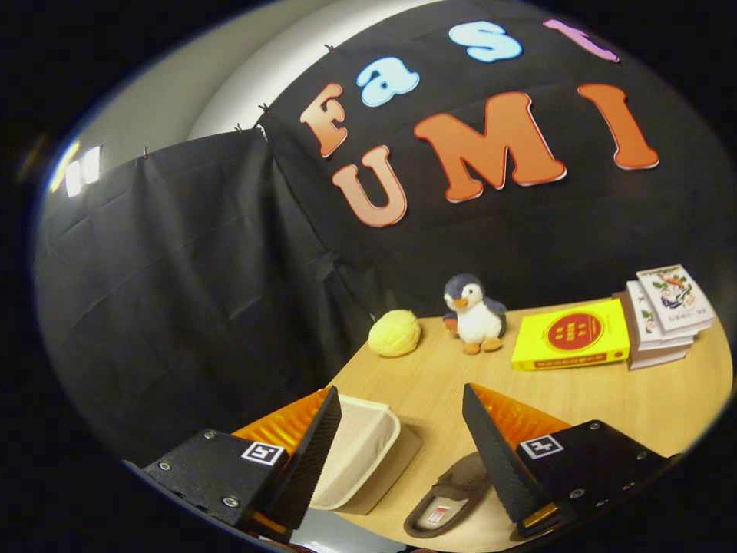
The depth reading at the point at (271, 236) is 112.2 cm.
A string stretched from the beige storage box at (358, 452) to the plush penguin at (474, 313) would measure 46.9 cm.
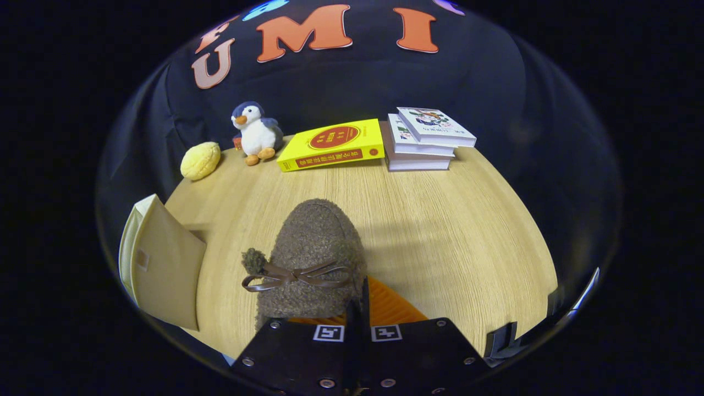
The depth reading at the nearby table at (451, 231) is 27.9 cm.
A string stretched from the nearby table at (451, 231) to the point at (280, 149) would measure 53.2 cm.
